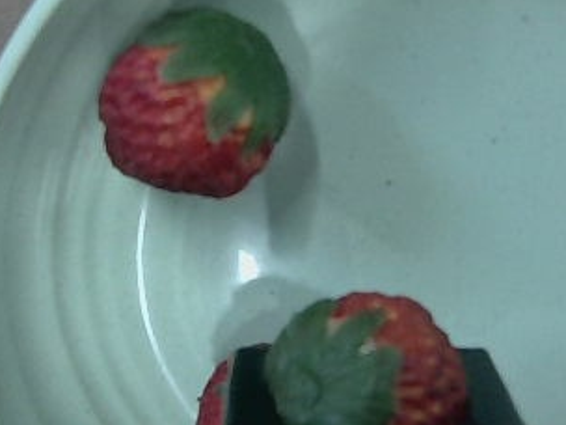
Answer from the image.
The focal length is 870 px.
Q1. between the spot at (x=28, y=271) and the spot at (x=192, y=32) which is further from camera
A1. The spot at (x=28, y=271).

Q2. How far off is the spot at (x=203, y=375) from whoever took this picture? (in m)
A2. Approximately 0.189 meters.

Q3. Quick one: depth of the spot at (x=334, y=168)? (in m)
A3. Approximately 0.169 meters.

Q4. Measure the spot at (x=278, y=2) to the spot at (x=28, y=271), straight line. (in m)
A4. Approximately 0.069 meters.

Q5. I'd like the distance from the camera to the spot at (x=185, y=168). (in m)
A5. Approximately 0.142 meters.

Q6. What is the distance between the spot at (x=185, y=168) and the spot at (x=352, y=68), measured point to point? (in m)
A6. Approximately 0.039 meters.

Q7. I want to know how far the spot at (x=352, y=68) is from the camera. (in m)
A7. Approximately 0.160 meters.

